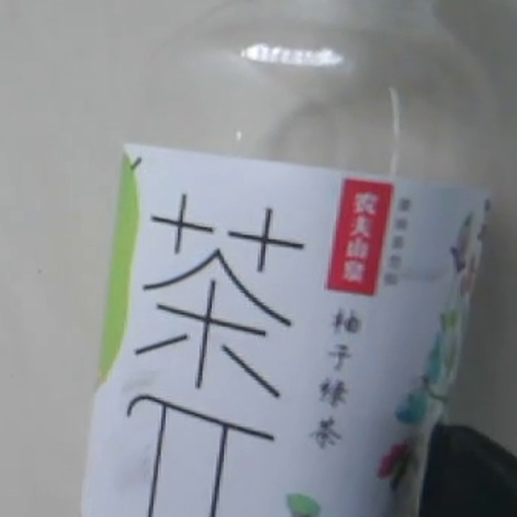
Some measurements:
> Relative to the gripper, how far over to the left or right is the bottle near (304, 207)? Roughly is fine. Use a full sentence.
The lateral move that lines the hand up with the bottle near (304, 207) is 2 cm right.
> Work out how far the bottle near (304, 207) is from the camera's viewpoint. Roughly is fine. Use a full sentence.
The distance between the camera and the bottle near (304, 207) comes out to 11 cm.
